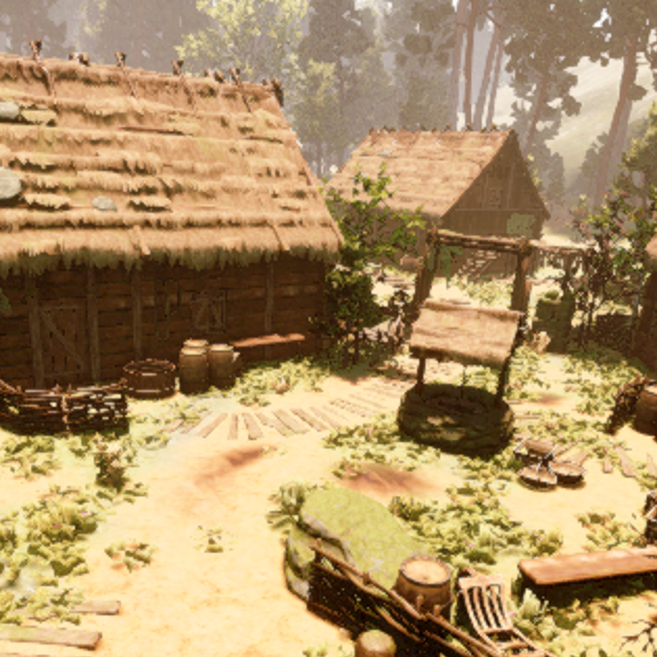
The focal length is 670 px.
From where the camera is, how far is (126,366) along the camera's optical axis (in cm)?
1661

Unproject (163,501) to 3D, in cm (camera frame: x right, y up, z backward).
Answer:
(-294, -312, -1154)

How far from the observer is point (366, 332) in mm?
21813

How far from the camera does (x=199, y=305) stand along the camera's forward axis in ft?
61.1

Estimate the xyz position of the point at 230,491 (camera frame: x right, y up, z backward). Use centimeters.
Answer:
(-183, -306, -1207)

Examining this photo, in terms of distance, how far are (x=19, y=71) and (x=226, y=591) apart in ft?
49.6

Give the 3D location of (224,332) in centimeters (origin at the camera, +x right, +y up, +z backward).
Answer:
(-302, -22, -1930)

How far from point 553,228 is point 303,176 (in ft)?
151

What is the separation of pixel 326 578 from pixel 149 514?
400 centimetres

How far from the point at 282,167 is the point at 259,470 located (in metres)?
10.9

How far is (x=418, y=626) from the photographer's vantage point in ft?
24.5

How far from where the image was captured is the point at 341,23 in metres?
80.3

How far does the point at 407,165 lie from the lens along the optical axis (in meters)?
42.8

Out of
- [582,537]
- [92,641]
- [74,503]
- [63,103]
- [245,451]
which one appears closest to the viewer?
[92,641]

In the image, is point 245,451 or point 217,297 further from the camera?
point 217,297

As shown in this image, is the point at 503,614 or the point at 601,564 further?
the point at 601,564

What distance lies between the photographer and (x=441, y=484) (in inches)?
501

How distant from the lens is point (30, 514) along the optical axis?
34.7 feet

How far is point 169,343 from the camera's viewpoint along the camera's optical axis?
1830cm

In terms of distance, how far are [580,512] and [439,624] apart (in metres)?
5.88

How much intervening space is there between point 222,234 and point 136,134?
3.56 m

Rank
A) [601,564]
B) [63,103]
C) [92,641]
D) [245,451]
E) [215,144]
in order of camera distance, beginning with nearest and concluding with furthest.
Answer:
1. [92,641]
2. [601,564]
3. [245,451]
4. [63,103]
5. [215,144]

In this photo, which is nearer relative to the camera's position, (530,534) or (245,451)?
(530,534)
